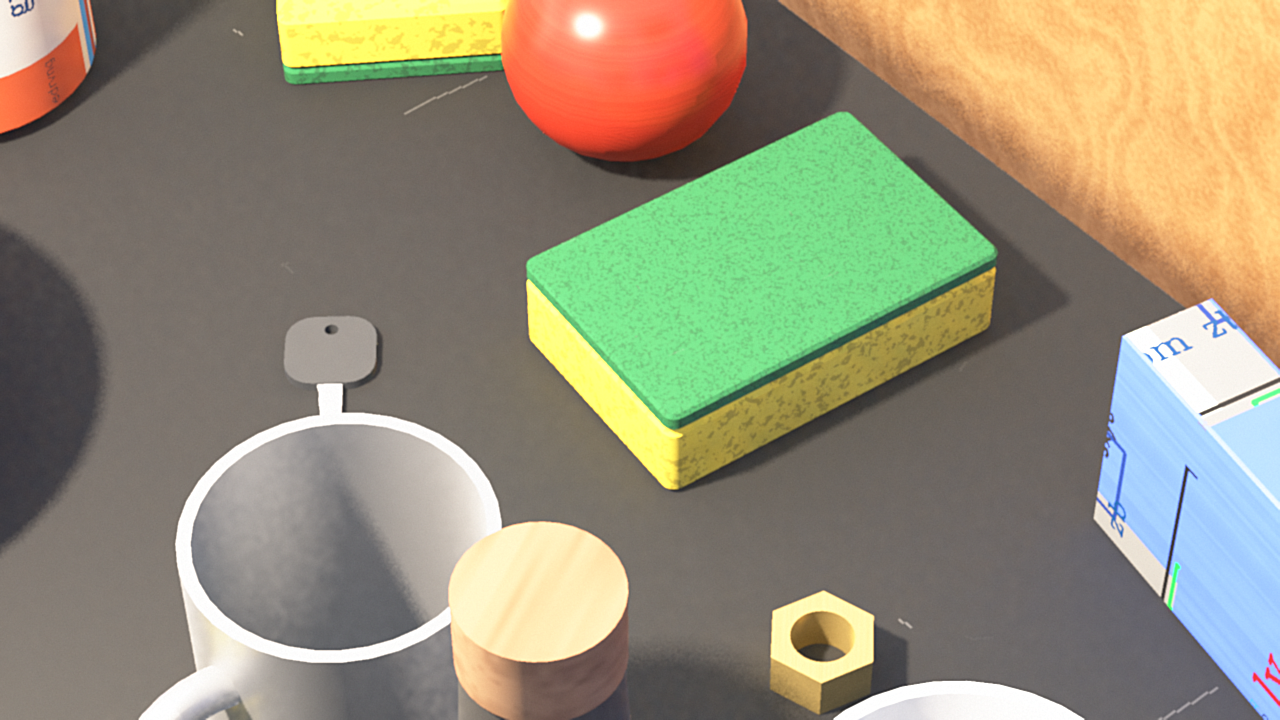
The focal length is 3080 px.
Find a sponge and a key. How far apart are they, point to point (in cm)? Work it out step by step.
Sponge: at (759, 297), depth ≈ 84.2 cm
Key: at (330, 357), depth ≈ 86.6 cm
Difference in the image plane ≈ 12.1 cm
Depth difference = 86.6 − 84.2 = 2.4 cm
Straight-line distance = √(difference in the image plane² + depth difference²) = √(12.1² + 2.4²) = 12.3 cm
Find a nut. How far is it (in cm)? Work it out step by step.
Pixel: (823, 628)
Edge pixels: (771, 650), (872, 655)
Size in the image = √((872 − 771)² + (655 − 650)²) = 101 px
Real size ≈ 2.6 cm
Distance from the camera = focal length × real size ÷ size in the image = 3080 × 2.6 ÷ 101 = 79.3 cm
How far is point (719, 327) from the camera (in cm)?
83.4
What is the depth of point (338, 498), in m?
0.72
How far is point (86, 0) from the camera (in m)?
0.94
